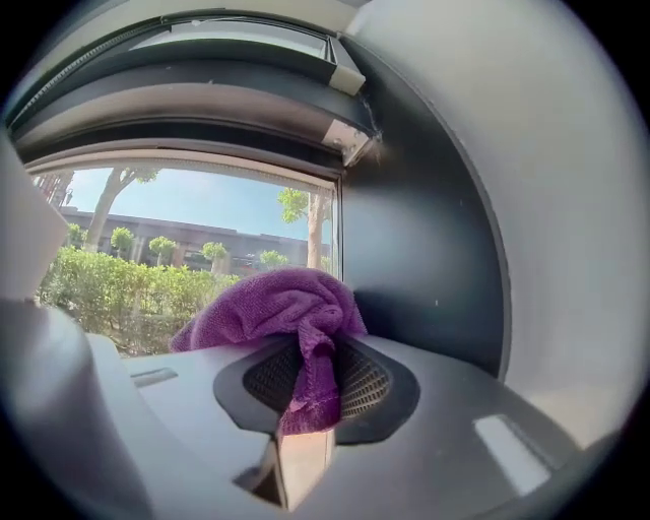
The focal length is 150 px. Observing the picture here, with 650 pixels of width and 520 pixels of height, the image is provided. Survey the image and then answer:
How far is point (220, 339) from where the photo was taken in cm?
7.9

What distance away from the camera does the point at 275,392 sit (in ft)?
0.23

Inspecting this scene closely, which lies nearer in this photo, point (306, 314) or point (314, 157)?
point (306, 314)

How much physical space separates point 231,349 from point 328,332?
0.199ft

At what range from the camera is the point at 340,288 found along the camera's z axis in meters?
0.11

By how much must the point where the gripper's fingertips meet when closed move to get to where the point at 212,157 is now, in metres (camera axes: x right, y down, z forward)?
(-0.103, -0.151, 0.013)

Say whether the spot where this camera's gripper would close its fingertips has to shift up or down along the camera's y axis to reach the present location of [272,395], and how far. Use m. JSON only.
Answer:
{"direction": "down", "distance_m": 0.025}

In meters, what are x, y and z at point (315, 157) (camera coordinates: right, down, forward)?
(-0.006, -0.099, 0.140)

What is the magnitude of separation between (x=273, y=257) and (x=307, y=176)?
9.5 cm

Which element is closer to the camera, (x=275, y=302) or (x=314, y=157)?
(x=275, y=302)

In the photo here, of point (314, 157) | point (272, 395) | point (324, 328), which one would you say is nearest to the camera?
point (272, 395)

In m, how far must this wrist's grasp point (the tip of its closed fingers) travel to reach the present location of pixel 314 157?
0.16

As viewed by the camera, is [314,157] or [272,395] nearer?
[272,395]

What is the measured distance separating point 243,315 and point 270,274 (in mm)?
31

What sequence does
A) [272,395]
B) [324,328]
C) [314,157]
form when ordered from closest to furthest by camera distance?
[272,395], [324,328], [314,157]

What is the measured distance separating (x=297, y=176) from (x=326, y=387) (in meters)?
0.19

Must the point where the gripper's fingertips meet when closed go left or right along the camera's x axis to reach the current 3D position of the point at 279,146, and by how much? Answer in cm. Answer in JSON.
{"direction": "left", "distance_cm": 3.4}

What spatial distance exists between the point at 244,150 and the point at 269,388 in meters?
0.19

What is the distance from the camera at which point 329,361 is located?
94 mm

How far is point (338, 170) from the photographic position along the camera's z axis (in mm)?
147

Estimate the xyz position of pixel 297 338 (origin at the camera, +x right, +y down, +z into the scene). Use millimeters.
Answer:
(-16, 54, 92)

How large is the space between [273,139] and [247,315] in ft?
0.51

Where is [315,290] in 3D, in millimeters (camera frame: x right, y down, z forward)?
(-4, 24, 102)

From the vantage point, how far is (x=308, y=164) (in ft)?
0.46

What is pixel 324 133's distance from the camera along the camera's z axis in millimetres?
127

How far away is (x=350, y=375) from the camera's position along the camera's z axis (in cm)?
8.0

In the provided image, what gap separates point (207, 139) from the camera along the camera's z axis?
10.4 cm
